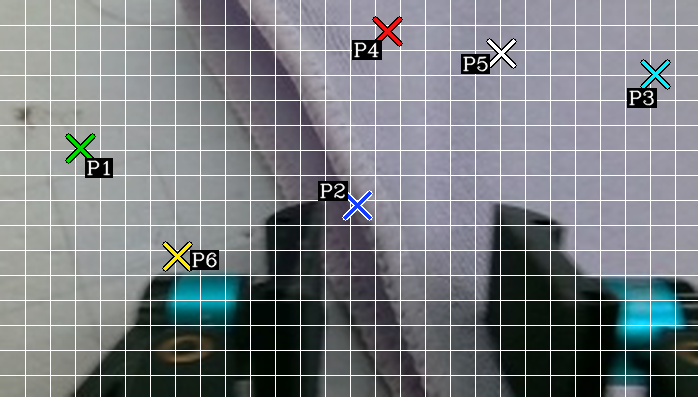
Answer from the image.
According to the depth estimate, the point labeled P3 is 16.6 cm from the camera.
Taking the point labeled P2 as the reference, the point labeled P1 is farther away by 2.7 cm.
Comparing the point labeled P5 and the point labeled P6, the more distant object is the point labeled P5.
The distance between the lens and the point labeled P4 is 12.4 cm.
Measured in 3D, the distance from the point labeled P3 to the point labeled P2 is 11.8 cm.
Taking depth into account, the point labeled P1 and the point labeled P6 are 3.2 cm apart.
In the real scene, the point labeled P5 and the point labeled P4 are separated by 3.5 cm, point to point.
